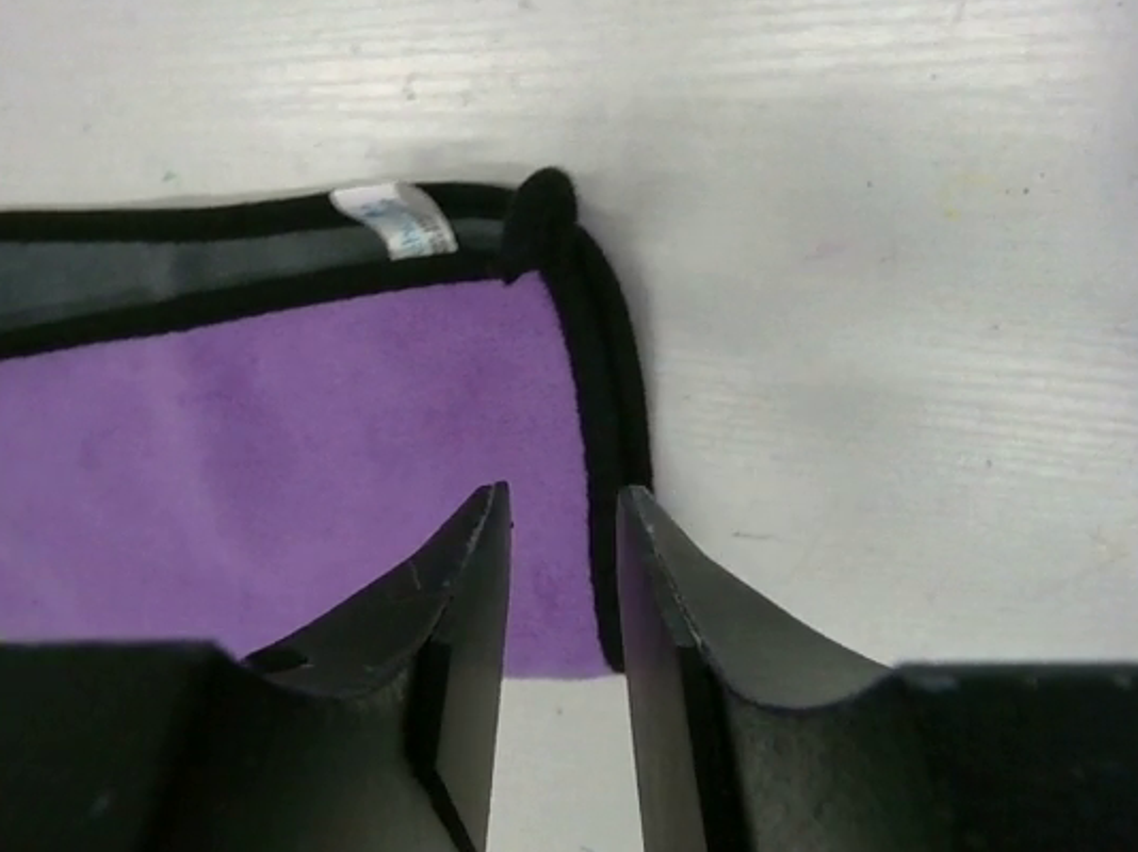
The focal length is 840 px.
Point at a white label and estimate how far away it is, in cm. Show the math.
Location: (397, 211)
Opposite edges: (379, 236), (422, 191)
Size in pixels = √((422 - 379)² + (236 - 191)²) = 62 px
Actual size ≈ 1.8 cm
Distance from the camera = focal length · actual size / size in pixels = 840 · 1.8 / 62 = 24.4 cm
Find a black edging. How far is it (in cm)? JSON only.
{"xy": [582, 286], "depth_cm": 22.7}
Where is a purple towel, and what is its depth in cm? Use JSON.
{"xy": [214, 478], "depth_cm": 29.1}
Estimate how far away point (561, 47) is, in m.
0.22
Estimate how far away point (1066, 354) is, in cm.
20.8
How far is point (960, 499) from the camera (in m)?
0.23
